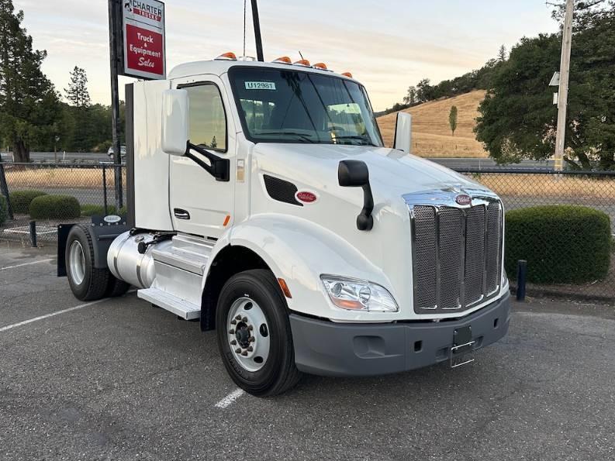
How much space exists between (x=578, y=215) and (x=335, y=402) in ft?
16.0

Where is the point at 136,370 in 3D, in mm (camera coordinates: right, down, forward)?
(-1445, 1185, 4528)

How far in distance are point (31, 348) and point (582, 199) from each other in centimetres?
953

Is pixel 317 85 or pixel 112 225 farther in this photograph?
pixel 112 225

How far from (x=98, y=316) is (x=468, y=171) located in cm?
505

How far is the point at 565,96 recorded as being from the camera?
21750mm

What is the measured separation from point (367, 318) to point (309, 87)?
233cm

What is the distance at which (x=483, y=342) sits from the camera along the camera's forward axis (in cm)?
391

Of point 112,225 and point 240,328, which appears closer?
point 240,328

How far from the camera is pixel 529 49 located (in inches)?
1126

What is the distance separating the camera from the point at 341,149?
4451 mm

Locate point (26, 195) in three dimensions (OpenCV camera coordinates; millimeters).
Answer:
(-8016, -1000, 15023)

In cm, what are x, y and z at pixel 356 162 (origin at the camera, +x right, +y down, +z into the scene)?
(32, -45, 350)

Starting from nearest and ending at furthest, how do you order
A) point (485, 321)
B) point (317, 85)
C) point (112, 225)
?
1. point (485, 321)
2. point (317, 85)
3. point (112, 225)

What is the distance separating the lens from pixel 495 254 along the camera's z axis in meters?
4.16

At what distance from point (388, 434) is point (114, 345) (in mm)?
2884

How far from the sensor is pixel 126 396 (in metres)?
4.04

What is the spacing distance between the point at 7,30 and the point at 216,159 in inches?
1840

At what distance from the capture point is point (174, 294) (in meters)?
4.98

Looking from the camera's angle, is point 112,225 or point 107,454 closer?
point 107,454

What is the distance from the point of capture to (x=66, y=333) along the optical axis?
5.50 meters

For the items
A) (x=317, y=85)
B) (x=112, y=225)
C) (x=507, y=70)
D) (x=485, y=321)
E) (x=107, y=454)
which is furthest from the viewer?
(x=507, y=70)

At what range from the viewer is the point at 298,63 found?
5065mm
